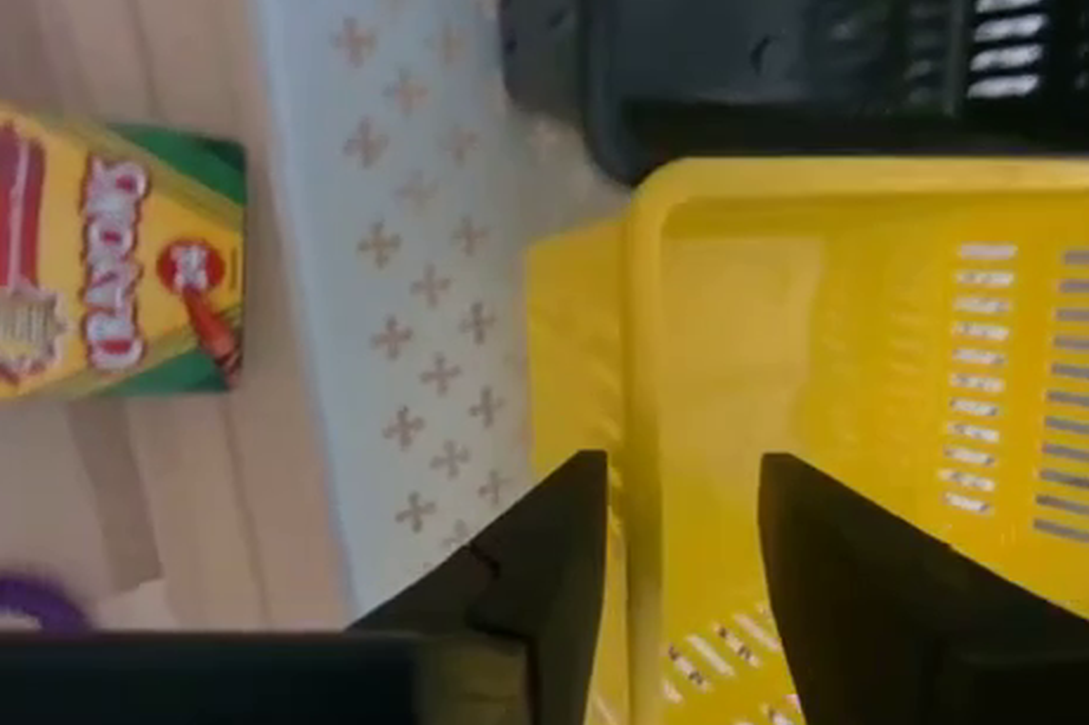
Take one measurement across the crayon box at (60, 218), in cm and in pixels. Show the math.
Physical span ≈ 6.7 cm
Edges: (60, 119), (60, 390)
Span in the image = 390 - 119 = 271 px
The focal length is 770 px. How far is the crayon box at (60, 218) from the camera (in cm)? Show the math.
Depth = focal length * physical span / span in the image = 770 * 6.7 / 271 = 19.0 cm
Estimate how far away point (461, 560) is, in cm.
7.0
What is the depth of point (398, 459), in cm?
13.0
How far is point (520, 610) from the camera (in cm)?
6.2
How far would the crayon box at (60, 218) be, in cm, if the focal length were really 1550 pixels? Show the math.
Depth = focal length * physical span / span in the image = 1550 * 6.7 / 271 = 38.3 cm
